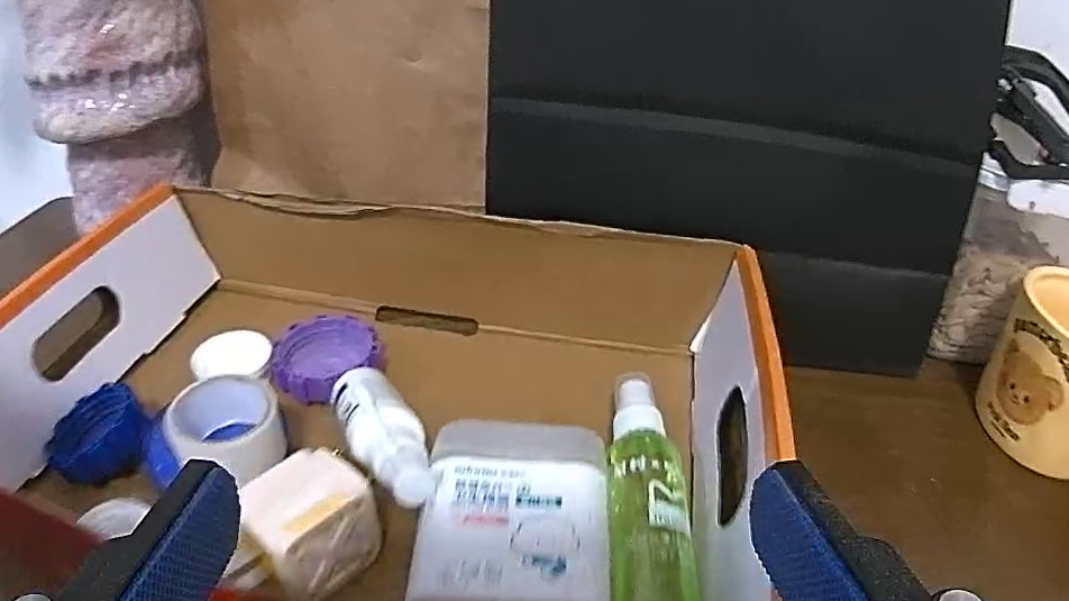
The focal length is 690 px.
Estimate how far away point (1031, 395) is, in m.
0.258
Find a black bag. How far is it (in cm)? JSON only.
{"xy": [743, 3], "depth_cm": 27.8}
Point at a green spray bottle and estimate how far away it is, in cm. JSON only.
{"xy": [650, 509], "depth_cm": 22.5}
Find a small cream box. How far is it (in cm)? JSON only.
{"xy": [311, 520], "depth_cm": 20.7}
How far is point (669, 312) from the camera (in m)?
0.341
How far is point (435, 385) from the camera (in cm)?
33.2
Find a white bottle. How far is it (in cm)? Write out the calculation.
Position in the image: (378, 425)
Edges: (357, 461), (416, 414)
Size in the image = √((416 - 357)² + (461 - 414)²) = 75 px
True size ≈ 2.8 cm
Distance from the camera = focal length × true size / size in the image = 690 × 2.8 / 75 = 25.8 cm
